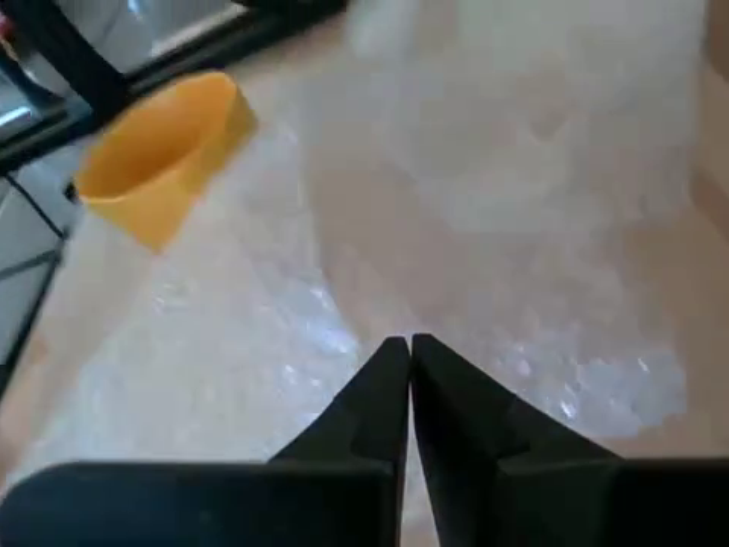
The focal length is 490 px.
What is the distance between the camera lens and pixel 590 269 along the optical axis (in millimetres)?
199

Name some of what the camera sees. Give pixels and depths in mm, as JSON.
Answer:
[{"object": "wrap", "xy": [491, 259], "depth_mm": 224}]

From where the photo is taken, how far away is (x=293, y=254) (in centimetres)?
28.7

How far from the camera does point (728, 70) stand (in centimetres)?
23.0

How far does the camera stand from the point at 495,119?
11.11 inches

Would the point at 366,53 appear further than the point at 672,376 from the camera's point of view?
Yes

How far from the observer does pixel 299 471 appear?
3.4 centimetres

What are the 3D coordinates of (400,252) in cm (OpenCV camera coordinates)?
(1.8, -1.0, 25.1)

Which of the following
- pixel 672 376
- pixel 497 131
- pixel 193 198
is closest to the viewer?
pixel 672 376

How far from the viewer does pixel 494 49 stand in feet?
1.071

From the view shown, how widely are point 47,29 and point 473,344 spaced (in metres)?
0.501

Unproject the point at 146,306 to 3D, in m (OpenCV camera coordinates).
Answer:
(-0.140, 0.021, 0.317)

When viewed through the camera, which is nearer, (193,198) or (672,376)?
(672,376)

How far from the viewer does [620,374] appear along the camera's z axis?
0.170 m

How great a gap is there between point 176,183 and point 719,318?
0.689 feet

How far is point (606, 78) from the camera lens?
10.38 inches

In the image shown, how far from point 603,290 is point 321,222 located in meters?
0.162

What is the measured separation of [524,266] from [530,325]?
3.0 centimetres
